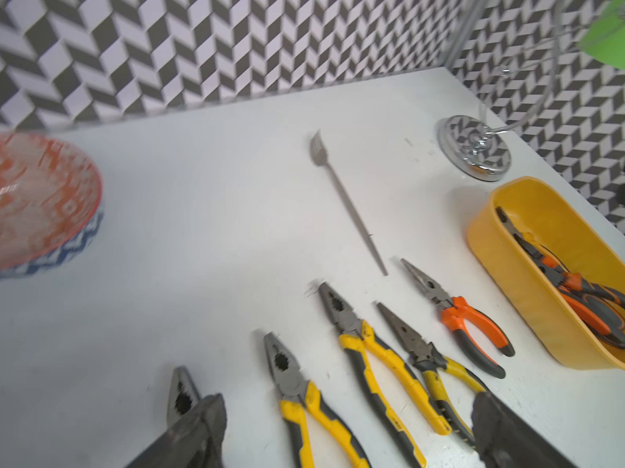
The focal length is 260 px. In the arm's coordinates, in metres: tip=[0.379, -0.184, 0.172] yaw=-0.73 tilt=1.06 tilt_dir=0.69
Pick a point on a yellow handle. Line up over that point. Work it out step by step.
Yellow handle: pixel (293, 413)
Going straight down, the gripper lands at: (292, 417)
Error right in the picture ≈ 0.002 m
Error up in the picture ≈ 0.003 m
Picture right, in the arm's axes = (cos(yaw), sin(yaw)) = (cos(-0.73), sin(-0.73)) = (0.745, -0.667)
Picture up, in the arm's axes = (-sin(yaw), cos(yaw)) = (0.667, 0.745)
Move = error right × picture right + error up × picture up = 0.002 × (0.745, -0.667) + 0.003 × (0.667, 0.745) = (0.003, 0.001) m
New position = tip + move = (0.379, -0.184) + (0.003, 0.001) = (0.382, -0.183) m
Distance to move = √(0.003² + 0.001²) = 0.003 m
Already lined up (within 0.02 m)? 0.003 < 0.02, so yes
